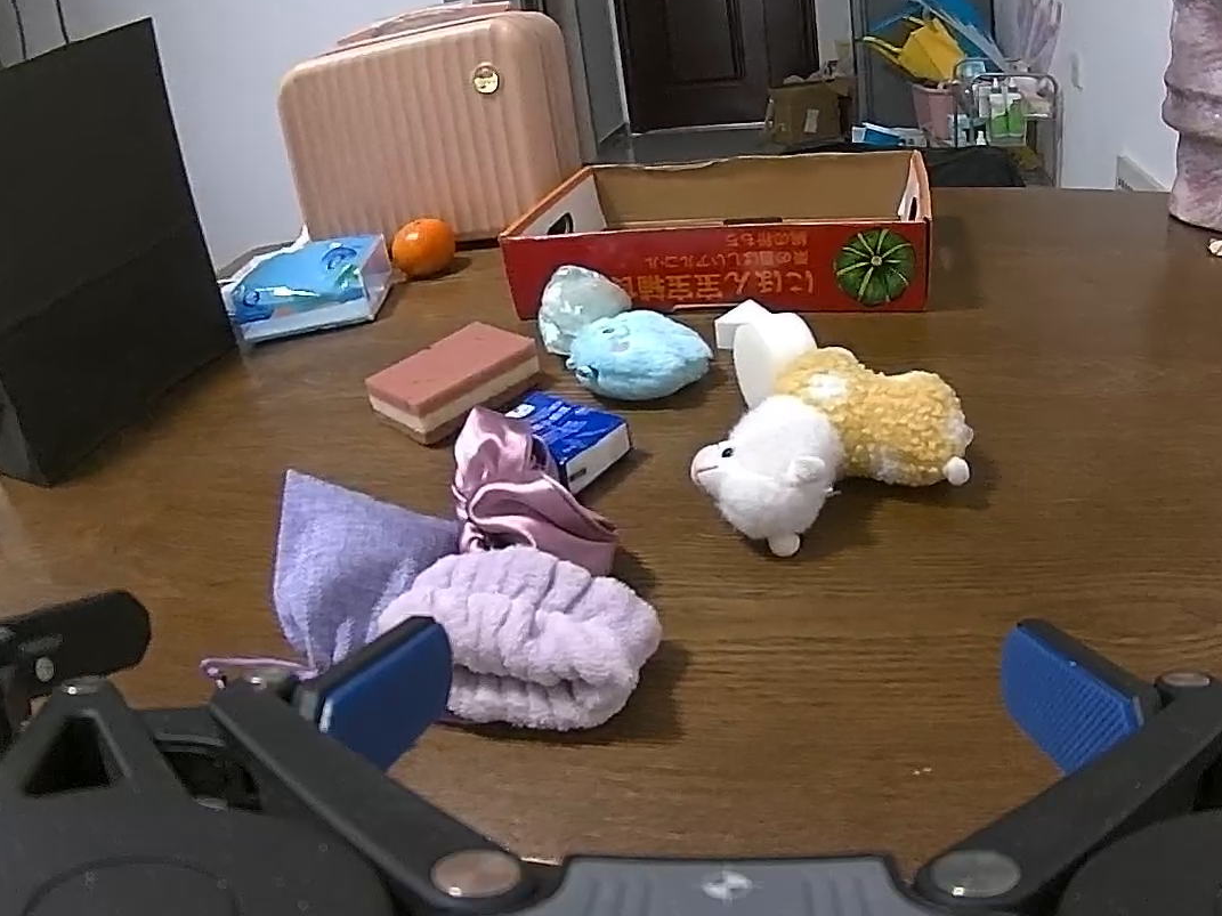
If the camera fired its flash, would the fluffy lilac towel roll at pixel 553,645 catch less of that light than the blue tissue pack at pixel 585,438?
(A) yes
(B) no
(B) no
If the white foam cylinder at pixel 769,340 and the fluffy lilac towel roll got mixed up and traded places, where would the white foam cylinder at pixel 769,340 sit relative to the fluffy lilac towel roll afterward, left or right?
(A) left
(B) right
(A) left
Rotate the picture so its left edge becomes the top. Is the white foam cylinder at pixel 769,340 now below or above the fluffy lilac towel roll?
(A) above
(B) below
(B) below
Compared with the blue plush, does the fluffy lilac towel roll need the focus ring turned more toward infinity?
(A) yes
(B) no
(B) no
